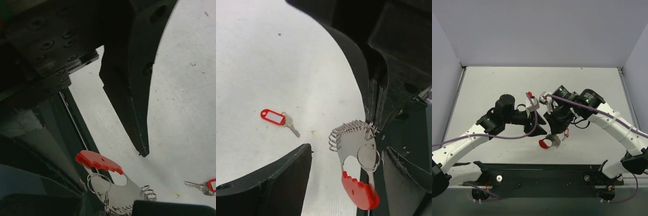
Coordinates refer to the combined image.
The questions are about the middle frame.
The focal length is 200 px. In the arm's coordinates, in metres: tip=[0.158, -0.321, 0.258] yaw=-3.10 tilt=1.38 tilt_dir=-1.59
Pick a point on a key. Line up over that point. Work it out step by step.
Key: pixel (276, 117)
Spot straight below the gripper: (346, 149)
Gap right in the picture ≈ -0.080 m
Gap up in the picture ≈ 0.139 m
Picture right, in the arm's axes = (cos(yaw), sin(yaw)) = (cos(-3.10), sin(-3.10)) = (-0.999, -0.042)
Picture up, in the arm's axes = (-sin(yaw), cos(yaw)) = (0.042, -0.999)
Move = gap right · picture right + gap up · picture up = -0.080 · (-0.999, -0.042) + 0.139 · (0.042, -0.999) = (0.086, -0.136) m
Target = tip + move = (0.158, -0.321) + (0.086, -0.136) = (0.244, -0.457) m
Distance to move = √(0.086² + (-0.136)²) = 0.161 m
Lined up before moving (within 0.02 m)? 0.161 ≥ 0.02, so no
